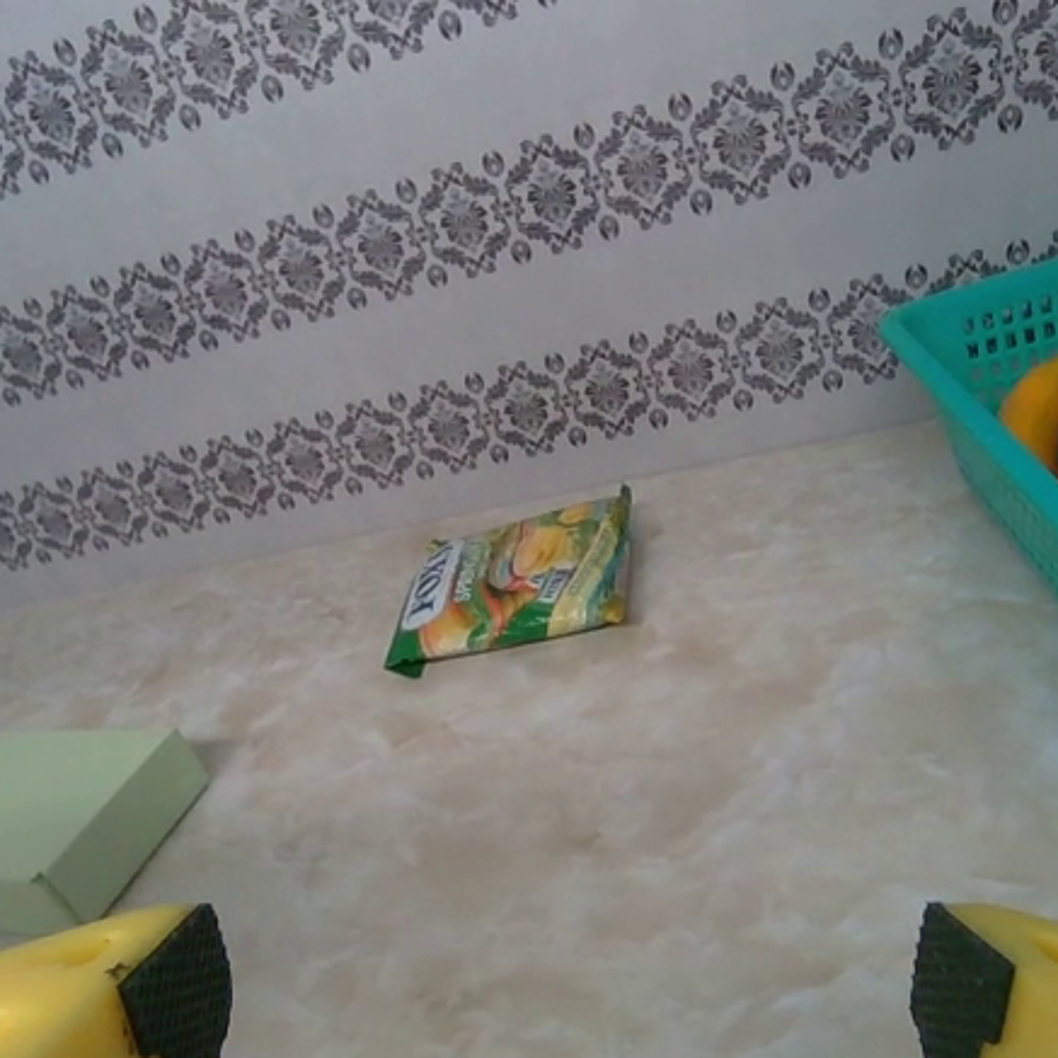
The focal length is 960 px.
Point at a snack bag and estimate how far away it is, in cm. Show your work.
Position in the image: (536, 579)
Edges: (402, 614), (628, 553)
Span in pixels = √((628 - 402)² + (614 - 553)²) = 234 px
True span ≈ 14.2 cm
Depth = focal length · true span / span in pixels = 960 · 14.2 / 234 = 58.3 cm
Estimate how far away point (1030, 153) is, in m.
0.545
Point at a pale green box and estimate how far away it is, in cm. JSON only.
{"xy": [47, 821], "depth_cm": 46.7}
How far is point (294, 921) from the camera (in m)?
0.420
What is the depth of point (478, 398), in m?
0.675
